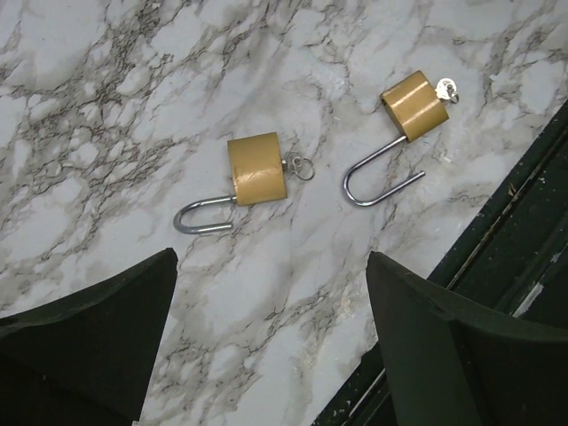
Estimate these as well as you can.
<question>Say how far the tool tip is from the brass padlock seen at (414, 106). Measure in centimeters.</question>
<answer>26.1</answer>
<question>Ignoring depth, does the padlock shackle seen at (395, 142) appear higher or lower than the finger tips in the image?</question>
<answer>higher</answer>
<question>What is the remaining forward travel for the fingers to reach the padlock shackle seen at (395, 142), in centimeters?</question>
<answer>19.7</answer>
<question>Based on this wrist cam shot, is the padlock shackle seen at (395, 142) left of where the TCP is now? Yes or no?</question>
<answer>no</answer>
